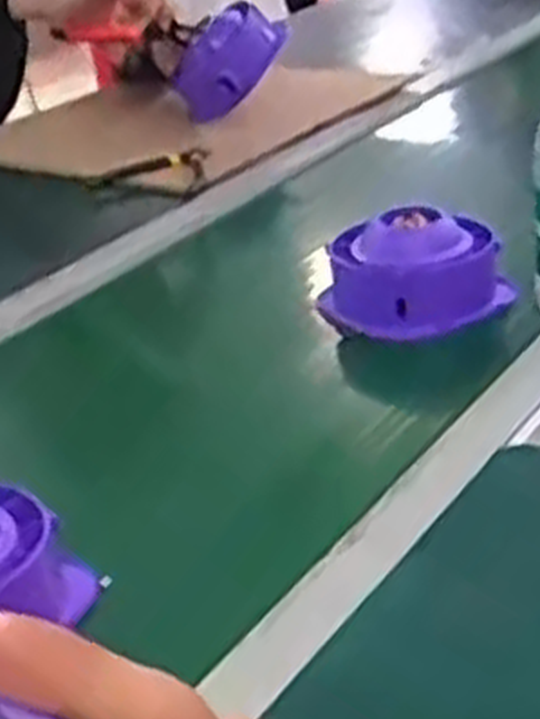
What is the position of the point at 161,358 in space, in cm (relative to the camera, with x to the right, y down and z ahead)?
(-13.5, 0.1, 158.3)

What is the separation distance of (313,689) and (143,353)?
103.7 cm

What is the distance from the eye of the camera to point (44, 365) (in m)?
1.580

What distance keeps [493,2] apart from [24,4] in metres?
0.941

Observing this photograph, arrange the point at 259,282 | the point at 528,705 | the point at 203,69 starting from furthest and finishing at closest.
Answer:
the point at 259,282 → the point at 203,69 → the point at 528,705

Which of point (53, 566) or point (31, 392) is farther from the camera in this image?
point (31, 392)

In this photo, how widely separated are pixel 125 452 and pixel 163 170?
525 millimetres

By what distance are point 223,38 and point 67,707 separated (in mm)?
1257

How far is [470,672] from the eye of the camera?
55.2 centimetres

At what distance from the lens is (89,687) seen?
187 mm

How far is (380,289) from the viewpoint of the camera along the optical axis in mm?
938

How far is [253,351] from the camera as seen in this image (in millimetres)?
1626

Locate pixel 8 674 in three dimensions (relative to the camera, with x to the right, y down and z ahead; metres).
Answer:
(-0.039, 0.046, 0.183)

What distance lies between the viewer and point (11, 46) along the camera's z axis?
137.6 cm

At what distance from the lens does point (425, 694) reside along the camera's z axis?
0.552 metres

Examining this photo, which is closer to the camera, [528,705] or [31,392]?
[528,705]

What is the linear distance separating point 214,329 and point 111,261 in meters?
0.514

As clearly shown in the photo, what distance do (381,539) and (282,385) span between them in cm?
99.0

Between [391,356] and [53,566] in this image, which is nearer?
[53,566]

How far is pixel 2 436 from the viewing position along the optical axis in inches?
64.16

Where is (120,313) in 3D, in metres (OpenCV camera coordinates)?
(-0.179, -0.053, 1.532)

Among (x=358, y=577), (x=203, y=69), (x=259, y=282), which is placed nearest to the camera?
(x=358, y=577)

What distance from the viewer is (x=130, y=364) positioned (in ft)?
5.208
